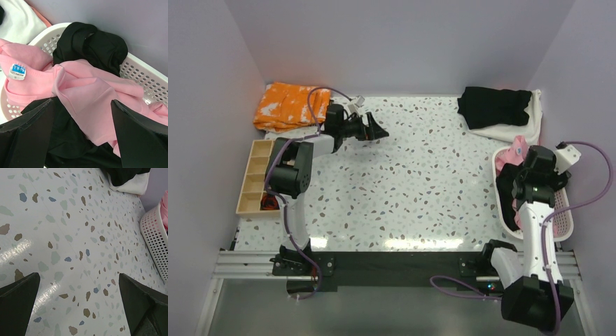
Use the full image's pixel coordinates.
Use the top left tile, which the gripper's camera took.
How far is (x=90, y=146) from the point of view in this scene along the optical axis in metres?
0.25

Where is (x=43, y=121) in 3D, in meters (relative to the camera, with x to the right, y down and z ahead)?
(-0.033, 0.030, 0.110)

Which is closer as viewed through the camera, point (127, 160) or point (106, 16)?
point (127, 160)

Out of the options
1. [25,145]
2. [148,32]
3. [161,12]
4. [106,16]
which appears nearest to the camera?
[25,145]

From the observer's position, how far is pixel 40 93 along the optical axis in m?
0.24

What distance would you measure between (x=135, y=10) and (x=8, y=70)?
0.21m

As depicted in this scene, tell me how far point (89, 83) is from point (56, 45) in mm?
150

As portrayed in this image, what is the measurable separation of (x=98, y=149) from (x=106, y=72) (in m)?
0.15

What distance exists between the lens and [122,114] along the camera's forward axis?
10.9cm

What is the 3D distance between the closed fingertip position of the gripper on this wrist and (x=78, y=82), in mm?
71

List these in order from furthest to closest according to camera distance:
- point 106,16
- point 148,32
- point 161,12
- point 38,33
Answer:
point 38,33
point 106,16
point 148,32
point 161,12

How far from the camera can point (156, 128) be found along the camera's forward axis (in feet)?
0.23

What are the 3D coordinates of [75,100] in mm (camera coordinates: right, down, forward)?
(-12, 22, 189)

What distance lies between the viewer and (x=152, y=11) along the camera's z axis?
17.9cm

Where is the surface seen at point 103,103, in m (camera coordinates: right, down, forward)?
(0.031, 0.030, 0.215)

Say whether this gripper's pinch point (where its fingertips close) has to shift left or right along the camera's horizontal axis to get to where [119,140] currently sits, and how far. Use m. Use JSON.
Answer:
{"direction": "right", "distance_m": 0.033}

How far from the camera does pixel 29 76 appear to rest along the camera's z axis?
23.3 cm

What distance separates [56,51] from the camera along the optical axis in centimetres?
30.5

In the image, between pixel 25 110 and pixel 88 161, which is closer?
pixel 25 110

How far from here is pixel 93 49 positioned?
0.26 meters

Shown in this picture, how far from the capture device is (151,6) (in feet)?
0.57

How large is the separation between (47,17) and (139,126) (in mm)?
389

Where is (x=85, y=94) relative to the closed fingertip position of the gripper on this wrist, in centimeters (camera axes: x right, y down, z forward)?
(0.4, -0.5, 4.8)

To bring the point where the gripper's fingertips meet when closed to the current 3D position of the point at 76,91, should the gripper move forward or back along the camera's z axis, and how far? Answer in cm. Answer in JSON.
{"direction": "forward", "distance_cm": 4.4}

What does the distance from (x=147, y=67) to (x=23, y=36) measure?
0.30 metres

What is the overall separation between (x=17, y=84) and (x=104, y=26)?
7.43 inches

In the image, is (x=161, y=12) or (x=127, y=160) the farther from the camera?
(x=161, y=12)
